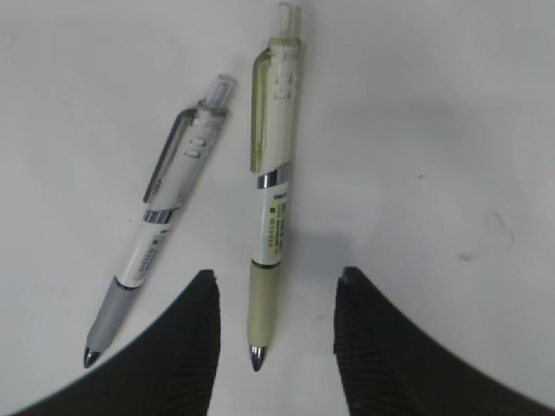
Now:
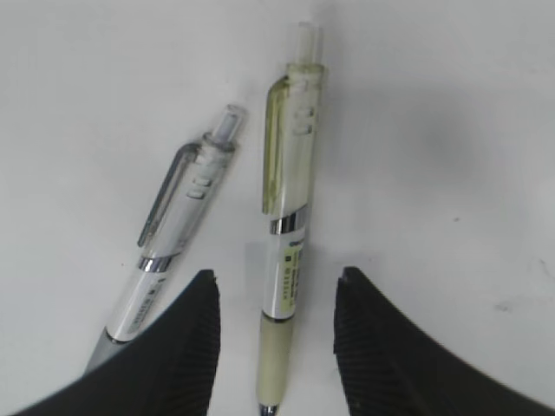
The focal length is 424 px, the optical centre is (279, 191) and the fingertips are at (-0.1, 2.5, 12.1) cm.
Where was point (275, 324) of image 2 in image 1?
[263, 270]
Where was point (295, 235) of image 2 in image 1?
[278, 188]
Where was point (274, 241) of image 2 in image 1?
[261, 195]
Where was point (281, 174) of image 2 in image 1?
[266, 135]
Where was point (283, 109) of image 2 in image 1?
[266, 77]
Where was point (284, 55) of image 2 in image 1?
[267, 30]
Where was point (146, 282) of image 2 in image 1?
[151, 233]
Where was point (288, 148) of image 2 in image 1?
[271, 111]
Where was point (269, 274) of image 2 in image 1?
[256, 225]
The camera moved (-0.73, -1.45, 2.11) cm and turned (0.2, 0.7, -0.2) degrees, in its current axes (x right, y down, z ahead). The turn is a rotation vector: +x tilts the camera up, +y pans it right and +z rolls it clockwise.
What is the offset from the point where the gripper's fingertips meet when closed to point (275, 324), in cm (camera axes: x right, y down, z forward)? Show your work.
Match in image 1: (263, 270)
Lens distortion: small
Corrected for the turn = (263, 270) rotated by (-0.2, -0.7, 0.2) degrees = (258, 272)
Disparity in y = 272 - 324 = -52 px
Pixels from centre = 272 - 191 = 81 px
Depth = (focal length * move down - pixels from centre * move ahead) / disparity = (424 * (-1.45) - 81 * 2.11) / (-52) = (-614.8 - 170.91) / (-52) = -785.71 / (-52) = 15.1 cm
Right of the camera = (x - centre x) * depth / focal length = (275 - 279) * 15.1 / 424 = -0.1 cm
Down from the camera = (y - centre y) * depth / focal length = (324 - 191) * 15.1 / 424 = 4.7 cm
From the fingertips = (right, down, depth) - fingertips = (-0.1, 4.7, 15.1) - (-0.1, 2.5, 12.1) = (0.0, 2.2, 3.0) cm
Would the fingertips close on that exact spot? no
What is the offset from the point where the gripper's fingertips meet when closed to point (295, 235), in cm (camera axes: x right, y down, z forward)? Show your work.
Match in image 1: (278, 188)
Lens distortion: small
Corrected for the turn = (278, 188) rotated by (-0.2, -0.7, 0.2) degrees = (273, 189)
Disparity in y = 189 - 235 = -46 px
Pixels from centre = 189 - 191 = -2 px
Depth = (focal length * move down - pixels from centre * move ahead) / disparity = (424 * (-1.45) - (-2) * 2.11) / (-46) = (-614.8 - (-4.22)) / (-46) = -610.58 / (-46) = 13.3 cm
Right of the camera = (x - centre x) * depth / focal length = (295 - 279) * 13.3 / 424 = 0.5 cm
Down from the camera = (y - centre y) * depth / focal length = (235 - 191) * 13.3 / 424 = 1.4 cm
From the fingertips = (right, down, depth) - fingertips = (0.5, 1.4, 13.3) - (-0.1, 2.5, 12.1) = (0.6, -1.1, 1.2) cm
Would the fingertips close on that exact spot? no
